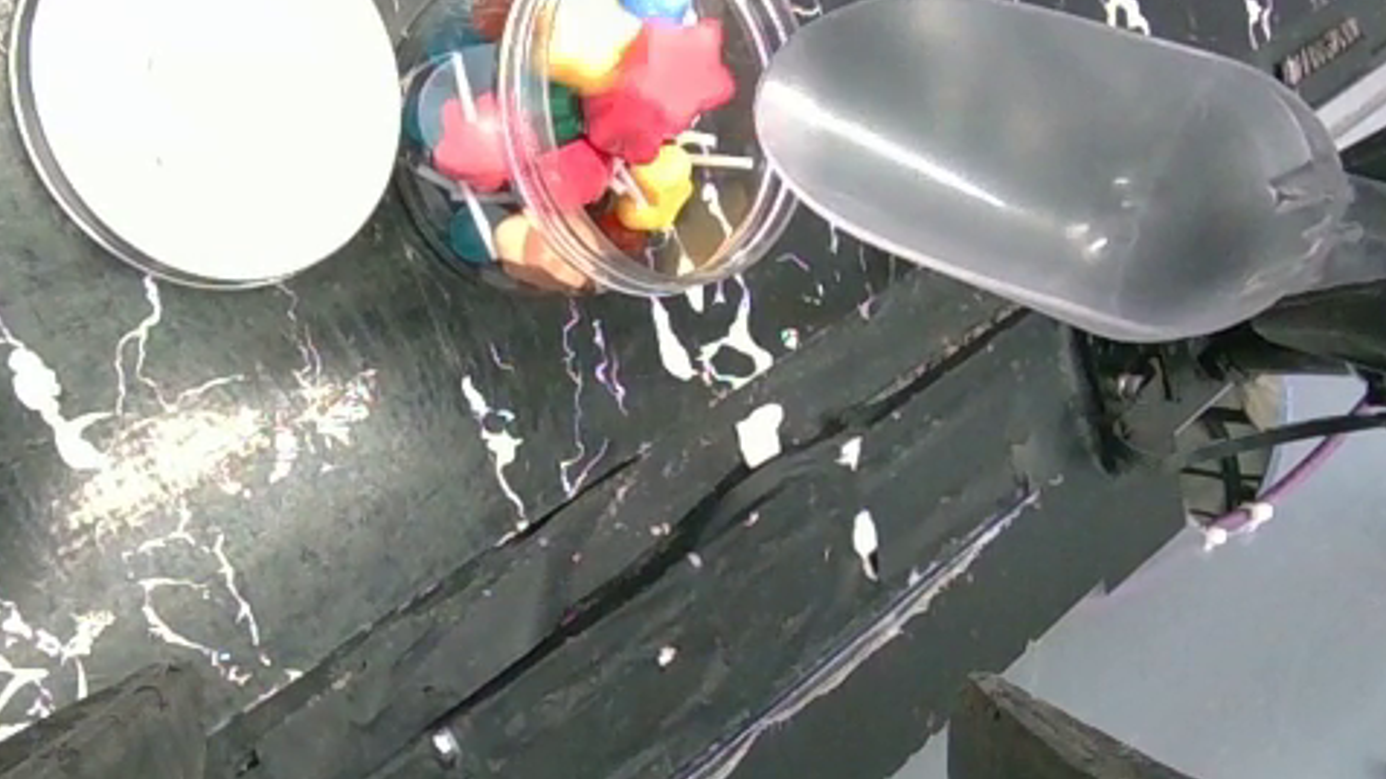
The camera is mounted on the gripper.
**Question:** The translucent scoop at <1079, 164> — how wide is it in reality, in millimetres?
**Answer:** 59 mm

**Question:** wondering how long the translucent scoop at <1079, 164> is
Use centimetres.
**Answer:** 12.2 cm

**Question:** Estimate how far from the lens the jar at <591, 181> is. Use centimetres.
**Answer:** 29.3 cm

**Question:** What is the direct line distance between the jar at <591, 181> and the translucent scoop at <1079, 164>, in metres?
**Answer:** 0.107 m

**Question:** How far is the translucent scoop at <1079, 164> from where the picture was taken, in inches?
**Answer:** 10.1 in

